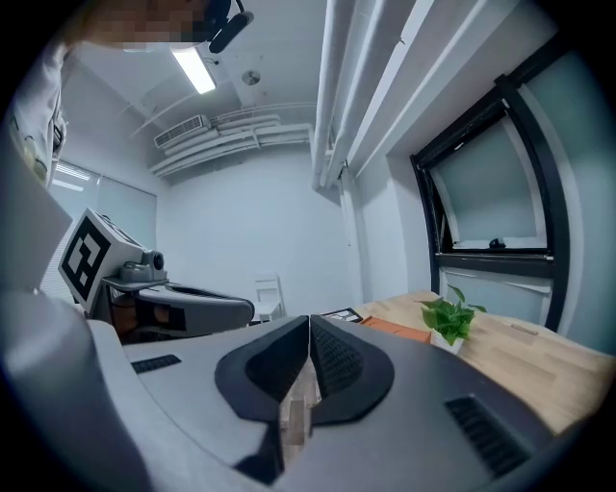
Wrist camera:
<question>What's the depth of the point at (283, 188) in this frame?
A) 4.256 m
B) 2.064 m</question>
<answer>B) 2.064 m</answer>
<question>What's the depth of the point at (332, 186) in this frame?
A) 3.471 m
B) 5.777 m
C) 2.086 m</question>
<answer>C) 2.086 m</answer>
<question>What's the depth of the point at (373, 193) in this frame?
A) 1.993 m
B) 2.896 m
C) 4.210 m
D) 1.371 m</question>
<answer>D) 1.371 m</answer>
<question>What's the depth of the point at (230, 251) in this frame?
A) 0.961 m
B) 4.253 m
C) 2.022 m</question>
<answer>C) 2.022 m</answer>
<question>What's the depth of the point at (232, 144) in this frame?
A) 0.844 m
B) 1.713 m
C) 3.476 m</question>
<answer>B) 1.713 m</answer>
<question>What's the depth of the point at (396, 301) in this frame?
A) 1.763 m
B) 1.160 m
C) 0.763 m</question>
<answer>C) 0.763 m</answer>
